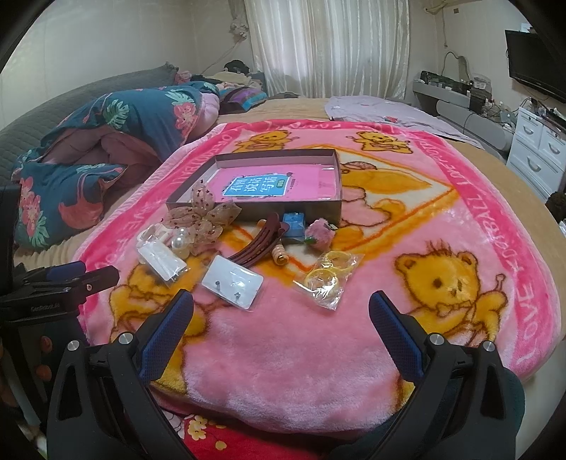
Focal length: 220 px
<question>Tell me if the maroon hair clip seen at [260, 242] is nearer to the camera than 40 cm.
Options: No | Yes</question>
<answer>Yes</answer>
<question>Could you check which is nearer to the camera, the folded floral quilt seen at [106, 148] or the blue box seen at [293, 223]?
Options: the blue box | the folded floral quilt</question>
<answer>the blue box</answer>
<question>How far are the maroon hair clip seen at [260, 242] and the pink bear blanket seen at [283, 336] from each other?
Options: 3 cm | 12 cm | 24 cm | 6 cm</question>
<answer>12 cm</answer>
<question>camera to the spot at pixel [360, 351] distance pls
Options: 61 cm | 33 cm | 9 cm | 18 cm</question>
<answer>18 cm</answer>
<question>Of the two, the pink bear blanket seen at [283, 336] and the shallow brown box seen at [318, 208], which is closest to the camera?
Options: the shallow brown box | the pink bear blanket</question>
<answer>the pink bear blanket</answer>
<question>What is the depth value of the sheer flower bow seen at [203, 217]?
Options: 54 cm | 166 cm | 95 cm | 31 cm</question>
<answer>31 cm</answer>
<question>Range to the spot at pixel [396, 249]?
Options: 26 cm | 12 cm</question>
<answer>26 cm</answer>
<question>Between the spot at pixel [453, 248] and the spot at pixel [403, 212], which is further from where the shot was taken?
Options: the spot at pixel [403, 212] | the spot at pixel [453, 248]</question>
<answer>the spot at pixel [403, 212]</answer>
